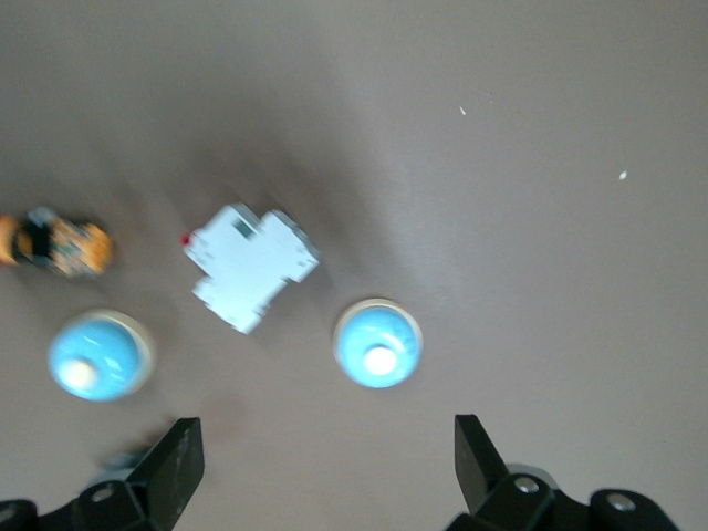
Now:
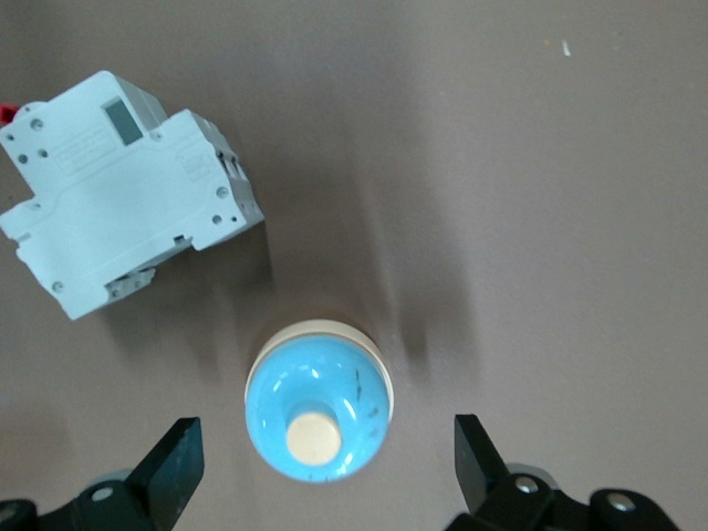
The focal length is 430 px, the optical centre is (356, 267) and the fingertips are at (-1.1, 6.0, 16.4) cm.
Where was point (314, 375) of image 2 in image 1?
[371, 329]
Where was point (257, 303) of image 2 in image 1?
[329, 299]
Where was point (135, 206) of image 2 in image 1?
[259, 269]
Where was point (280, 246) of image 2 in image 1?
[332, 265]
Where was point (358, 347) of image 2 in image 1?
[391, 309]
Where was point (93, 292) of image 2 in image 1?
[250, 316]
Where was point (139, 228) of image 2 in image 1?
[263, 279]
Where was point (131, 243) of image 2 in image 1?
[261, 288]
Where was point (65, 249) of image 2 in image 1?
[231, 299]
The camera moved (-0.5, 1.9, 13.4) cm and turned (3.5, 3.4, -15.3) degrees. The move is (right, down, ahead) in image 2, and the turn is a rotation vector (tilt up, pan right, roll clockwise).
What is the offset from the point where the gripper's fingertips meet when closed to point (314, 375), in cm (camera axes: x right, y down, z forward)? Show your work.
Same point in image 1: (371, 329)
Lens distortion: small
With the camera's turn undone = (371, 329) rotated by (-3.5, -3.4, 15.3) degrees = (325, 354)
Disparity in y = 354 - 375 = -21 px
Pixels from centre = 354 - 267 = 87 px
Depth = (focal length × move down - pixels from centre × move ahead) / disparity = (430 × 1.9 - 87 × 13.4) / (-21) = (817 - 1165.8) / (-21) = -348.8 / (-21) = 16.6 cm
Right of the camera = (x - centre x) × depth / focal length = (314 - 356) × 16.6 / 430 = -1.6 cm
Down from the camera = (y - centre y) × depth / focal length = (375 - 267) × 16.6 / 430 = 4.2 cm
From the fingertips = (right, down, depth) - fingertips = (-1.6, 4.2, 16.6) - (-1.1, 6.0, 16.4) = (-0.5, -1.8, 0.2) cm
Would the fingertips close on that exact spot? maybe
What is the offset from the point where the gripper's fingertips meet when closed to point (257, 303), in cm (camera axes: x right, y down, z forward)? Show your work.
Same point in image 1: (329, 299)
Lens distortion: small
With the camera's turn undone = (329, 299) rotated by (-3.5, -3.4, 15.3) degrees = (292, 314)
Disparity in x = 292 - 257 = 35 px
Pixels from centre = 292 - 356 = -64 px
Depth = (focal length × move right - pixels from centre × move ahead) / disparity = (430 × (-0.5) - (-64) × 13.4) / 35 = (-215 - (-857.6)) / 35 = 642.6 / 35 = 18.4 cm
Right of the camera = (x - centre x) × depth / focal length = (257 - 356) × 18.4 / 430 = -4.2 cm
Down from the camera = (y - centre y) × depth / focal length = (303 - 267) × 18.4 / 430 = 1.5 cm
From the fingertips = (right, down, depth) - fingertips = (-4.2, 1.5, 18.4) - (-1.1, 6.0, 16.4) = (-3.1, -4.5, 2.0) cm
Would the fingertips close on that exact spot? no
